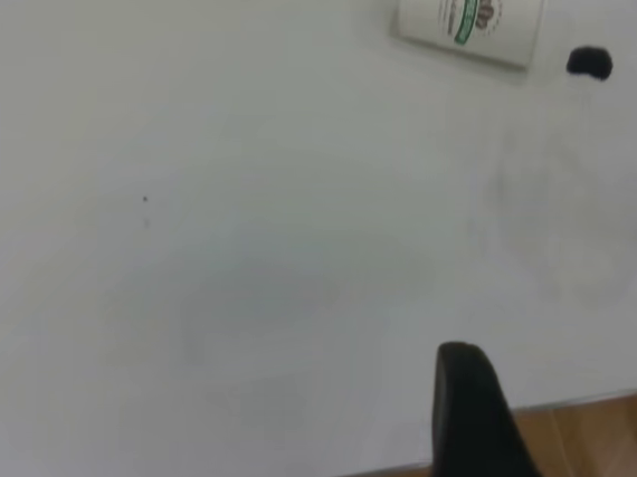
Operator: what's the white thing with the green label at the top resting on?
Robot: the pale table surface
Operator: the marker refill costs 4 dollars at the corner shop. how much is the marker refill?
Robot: the marker refill costs 4 dollars.
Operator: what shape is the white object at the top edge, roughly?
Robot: a cylinder
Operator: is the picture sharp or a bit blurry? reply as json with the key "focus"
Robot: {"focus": "a bit blurry"}
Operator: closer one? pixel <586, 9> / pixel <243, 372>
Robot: Pixel <243, 372> is closer.
